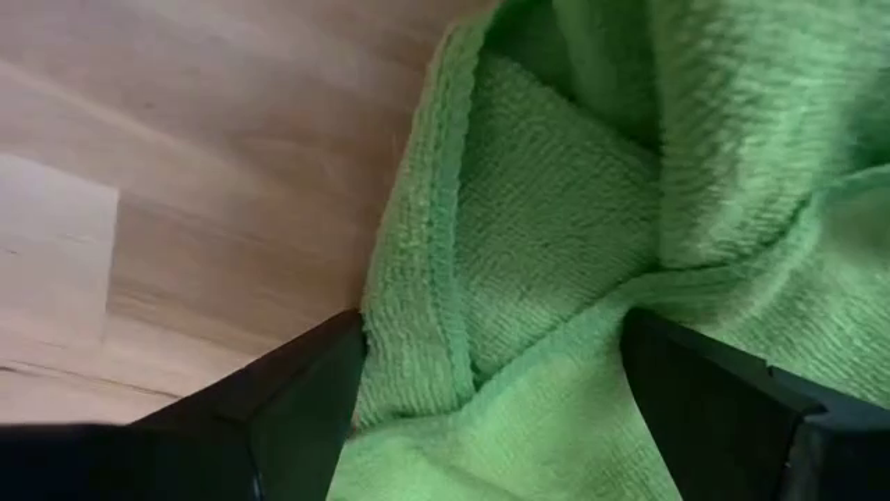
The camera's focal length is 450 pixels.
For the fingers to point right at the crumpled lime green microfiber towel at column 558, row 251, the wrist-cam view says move up.
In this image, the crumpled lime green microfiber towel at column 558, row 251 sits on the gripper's right.
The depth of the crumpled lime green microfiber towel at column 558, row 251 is 3.8 in.
